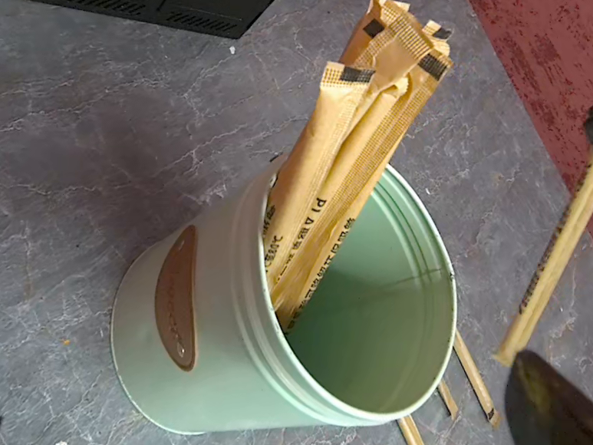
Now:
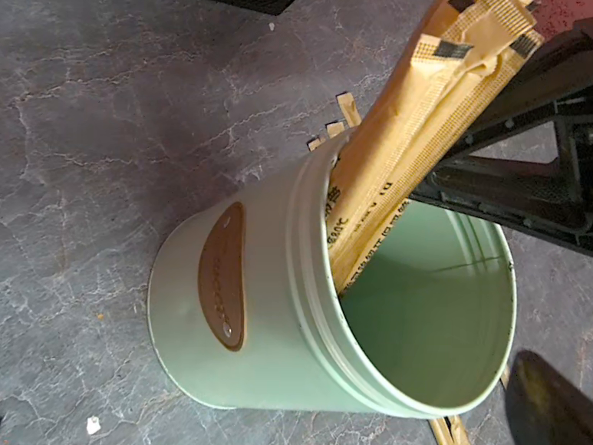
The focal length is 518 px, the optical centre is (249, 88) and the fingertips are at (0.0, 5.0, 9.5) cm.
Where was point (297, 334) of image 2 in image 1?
[242, 352]
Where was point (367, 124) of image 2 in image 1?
[298, 145]
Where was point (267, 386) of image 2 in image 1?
[221, 403]
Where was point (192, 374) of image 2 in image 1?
[152, 396]
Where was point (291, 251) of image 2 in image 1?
[234, 271]
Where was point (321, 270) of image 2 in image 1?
[259, 289]
